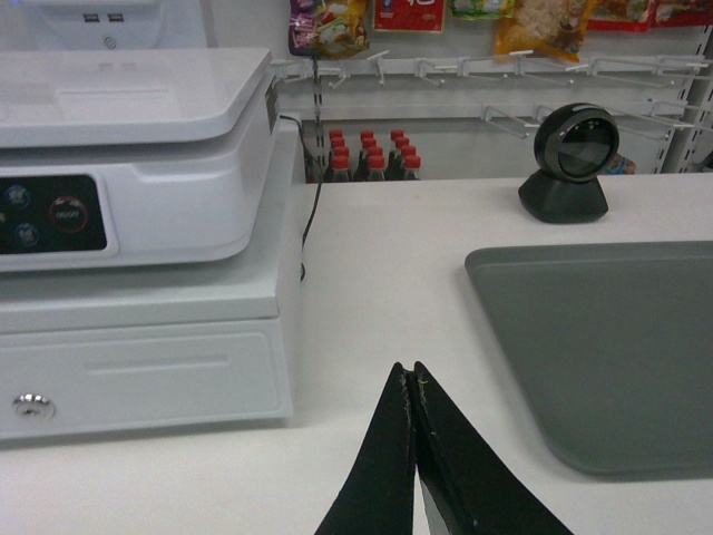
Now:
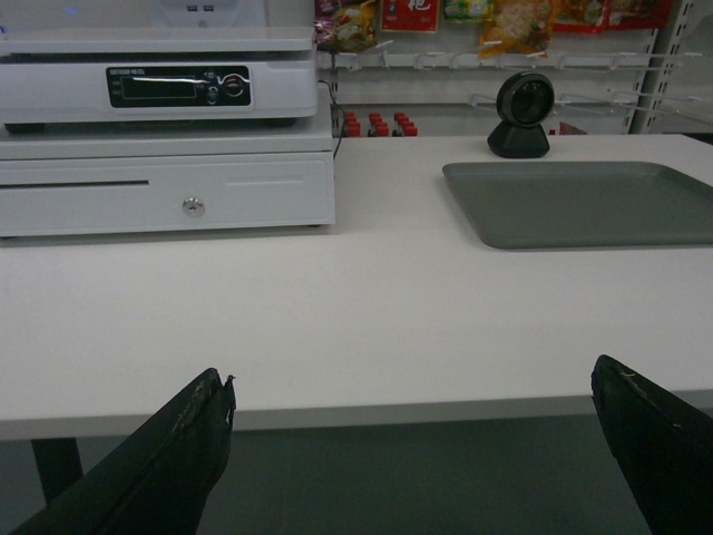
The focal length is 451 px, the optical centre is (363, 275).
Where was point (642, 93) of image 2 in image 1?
[689, 104]
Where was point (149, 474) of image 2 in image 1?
on the gripper
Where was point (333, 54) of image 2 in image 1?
[315, 59]
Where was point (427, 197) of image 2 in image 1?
[444, 317]
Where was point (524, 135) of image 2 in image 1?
[573, 192]
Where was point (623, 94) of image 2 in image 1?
[666, 105]
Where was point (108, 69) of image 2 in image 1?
out of view
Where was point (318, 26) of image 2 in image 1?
[294, 25]
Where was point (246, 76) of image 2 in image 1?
[93, 194]
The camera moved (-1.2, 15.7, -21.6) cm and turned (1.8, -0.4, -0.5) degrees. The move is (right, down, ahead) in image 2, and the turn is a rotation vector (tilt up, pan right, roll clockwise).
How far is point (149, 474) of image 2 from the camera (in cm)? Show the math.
In image 1: it moves with the camera, so can't triangulate
Depth by eye ≈ 7.1 cm
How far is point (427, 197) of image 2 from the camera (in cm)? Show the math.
In image 1: (444, 317)
Lens distortion: small
Without the rotation = (444, 317) rotated by (-1.8, 0.4, 0.5) degrees = (447, 332)
Shift in y = 332 − 197 = 135 px
Pixels from centre = 332 − 275 = 57 px
Depth = (focal length × move down − pixels from centre × move ahead) / shift = (451 × 15.7 − 57 × (-21.6)) / 135 = (7080.7 − (-1231.2)) / 135 = 8311.9 / 135 = 61.6 cm
